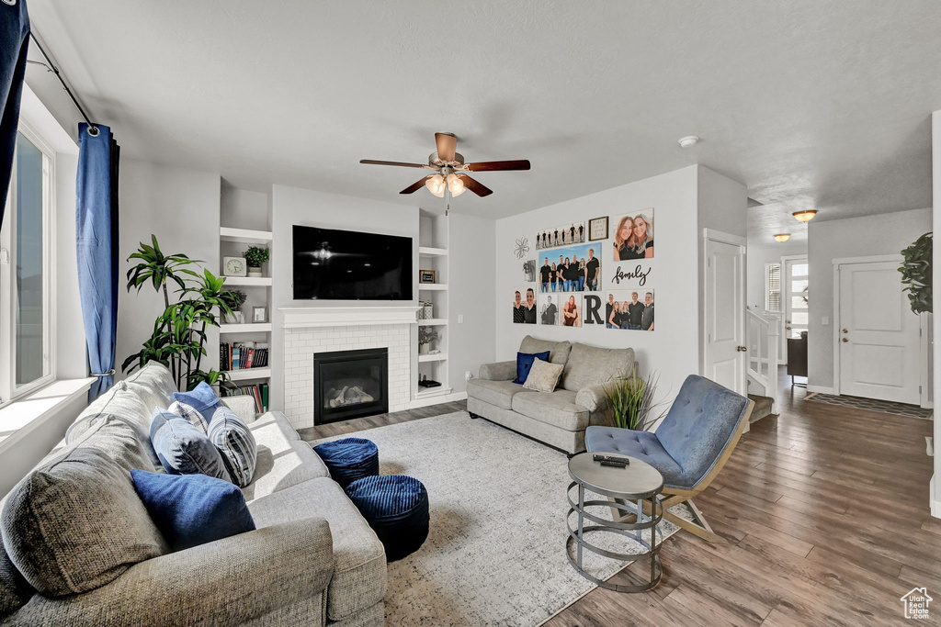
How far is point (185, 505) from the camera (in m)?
1.28
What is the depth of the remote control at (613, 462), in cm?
218.6
